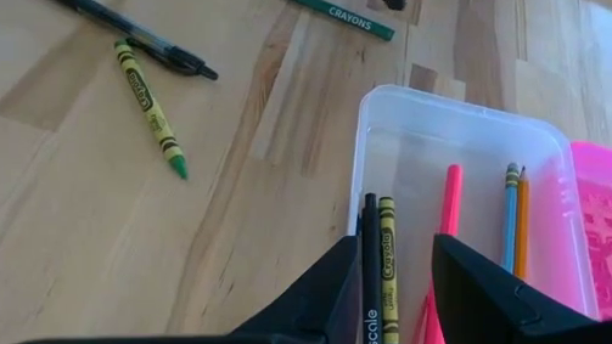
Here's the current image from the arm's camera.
- Which way would you flick the dark pen at (113, 18), left or right from the camera's view, to widen its gap to the pink pen at (450, 207)?
- left
- If this photo is mirrored horizontally, which side of the yellow-green crayon at (385, 255) will the dark pen at (113, 18) be on, left or right?
- right
